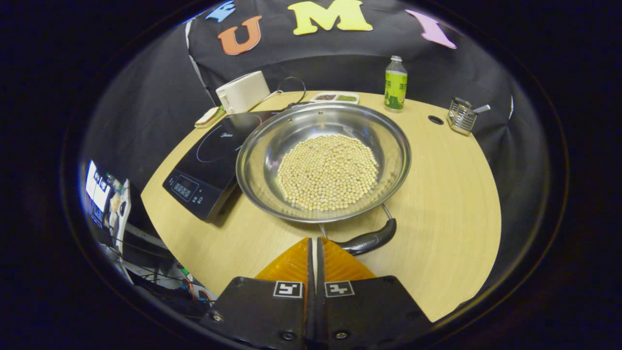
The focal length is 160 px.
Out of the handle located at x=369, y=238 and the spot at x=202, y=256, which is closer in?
The handle located at x=369, y=238
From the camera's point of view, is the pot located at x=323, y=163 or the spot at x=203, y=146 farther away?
The spot at x=203, y=146
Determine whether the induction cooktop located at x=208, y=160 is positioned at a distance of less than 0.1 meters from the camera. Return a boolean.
False
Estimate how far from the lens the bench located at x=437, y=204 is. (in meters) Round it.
~0.20 meters
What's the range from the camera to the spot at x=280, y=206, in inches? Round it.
~9 inches
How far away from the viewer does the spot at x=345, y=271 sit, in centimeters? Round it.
~8 centimeters
